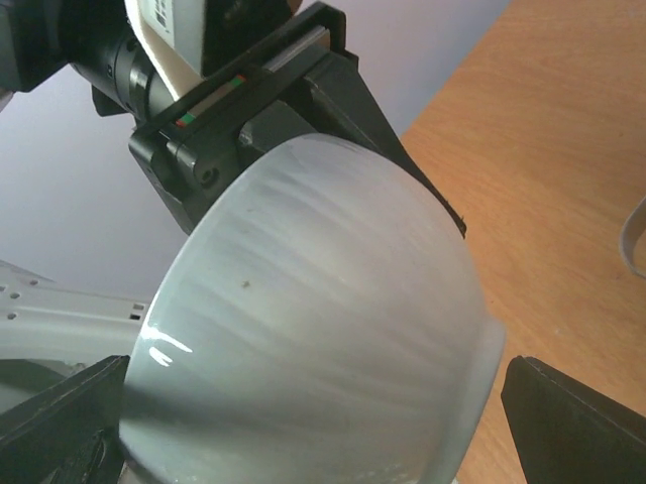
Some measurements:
Question: Between point 179,111 and point 101,37, how far is it?
(A) 0.17 m
(B) 0.36 m
(C) 0.08 m
Answer: (C)

Question: Between point 551,178 and the white label seen at 167,21, how far is it?
(A) 0.34 m
(B) 0.69 m
Answer: (A)

Question: Between point 202,311 and point 141,127, how far is it?
(A) 0.04 m
(B) 0.08 m
(C) 0.01 m
(D) 0.02 m
Answer: (B)

